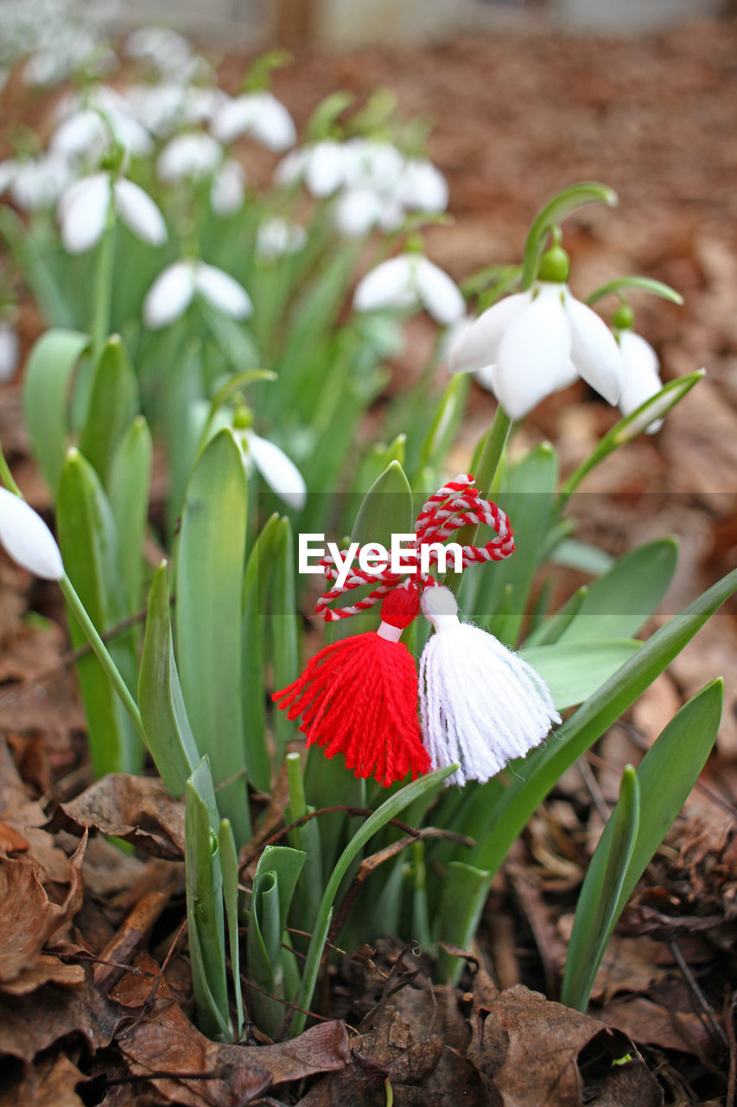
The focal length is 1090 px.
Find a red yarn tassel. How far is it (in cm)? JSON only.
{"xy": [365, 698], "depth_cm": 20.5}
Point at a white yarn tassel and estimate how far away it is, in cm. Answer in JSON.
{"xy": [477, 695], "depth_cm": 20.2}
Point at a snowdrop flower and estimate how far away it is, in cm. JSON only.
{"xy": [539, 348], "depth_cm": 19.9}
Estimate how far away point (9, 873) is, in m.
0.229
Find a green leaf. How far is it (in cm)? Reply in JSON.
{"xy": [215, 616], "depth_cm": 25.3}
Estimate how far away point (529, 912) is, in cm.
30.1
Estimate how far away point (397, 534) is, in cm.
21.7
